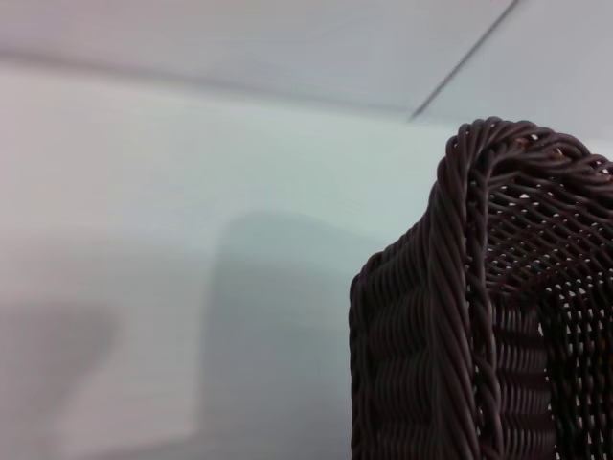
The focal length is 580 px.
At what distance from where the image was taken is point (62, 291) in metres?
0.316

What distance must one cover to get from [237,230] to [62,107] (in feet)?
0.437

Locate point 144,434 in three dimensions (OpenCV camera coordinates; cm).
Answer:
(-7.9, 10.3, 29.9)

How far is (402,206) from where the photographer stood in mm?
448

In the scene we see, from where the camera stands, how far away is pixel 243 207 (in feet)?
1.275

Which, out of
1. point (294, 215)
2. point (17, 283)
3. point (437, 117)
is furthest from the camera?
point (437, 117)

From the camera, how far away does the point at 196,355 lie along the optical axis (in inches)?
12.96

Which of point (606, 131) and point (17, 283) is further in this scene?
point (606, 131)

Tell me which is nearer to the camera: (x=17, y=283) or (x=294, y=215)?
(x=17, y=283)

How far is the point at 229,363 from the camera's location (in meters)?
0.334

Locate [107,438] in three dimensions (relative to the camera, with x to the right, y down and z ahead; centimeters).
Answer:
(-9.5, 10.2, 29.2)

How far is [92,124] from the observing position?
0.373 m

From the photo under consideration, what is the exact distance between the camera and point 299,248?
1.284 ft

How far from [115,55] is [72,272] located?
165 millimetres

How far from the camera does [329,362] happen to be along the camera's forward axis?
35.8 cm

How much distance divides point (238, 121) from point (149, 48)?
0.077 metres

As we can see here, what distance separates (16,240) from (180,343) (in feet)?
0.344
